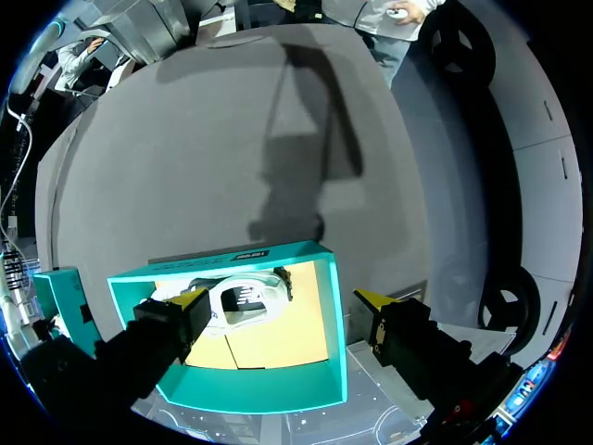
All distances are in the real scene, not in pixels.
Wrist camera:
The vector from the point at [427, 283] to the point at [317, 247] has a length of 13.2 in.
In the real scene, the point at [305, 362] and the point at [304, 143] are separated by 18.7 in, point to point.
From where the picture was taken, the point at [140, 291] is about 11.8 in away.
